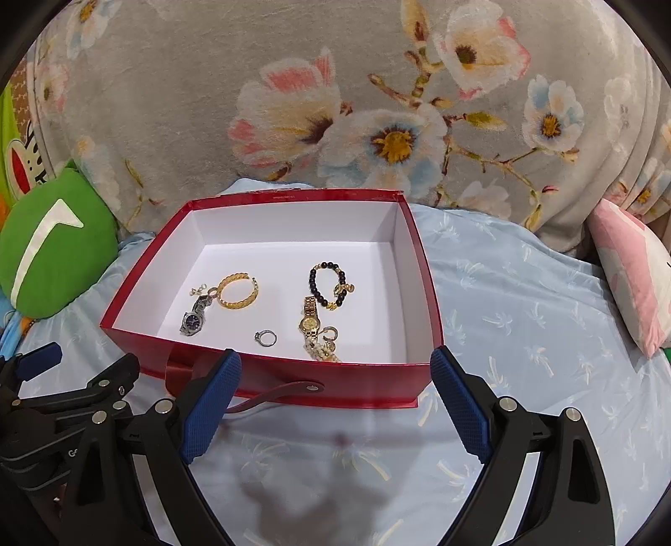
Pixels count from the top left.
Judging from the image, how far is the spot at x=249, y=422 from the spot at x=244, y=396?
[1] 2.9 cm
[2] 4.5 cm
1

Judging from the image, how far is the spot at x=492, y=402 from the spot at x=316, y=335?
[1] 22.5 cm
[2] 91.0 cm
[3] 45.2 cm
1

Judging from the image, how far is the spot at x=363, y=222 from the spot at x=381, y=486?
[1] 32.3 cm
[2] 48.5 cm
1

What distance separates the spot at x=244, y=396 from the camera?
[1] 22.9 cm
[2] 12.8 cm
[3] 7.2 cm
1

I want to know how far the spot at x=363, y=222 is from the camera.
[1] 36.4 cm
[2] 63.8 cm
1

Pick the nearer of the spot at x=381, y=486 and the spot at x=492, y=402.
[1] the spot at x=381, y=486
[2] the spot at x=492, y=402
2

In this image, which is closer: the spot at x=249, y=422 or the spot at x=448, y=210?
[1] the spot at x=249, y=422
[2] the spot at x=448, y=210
1

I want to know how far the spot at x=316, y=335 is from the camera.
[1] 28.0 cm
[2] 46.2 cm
1

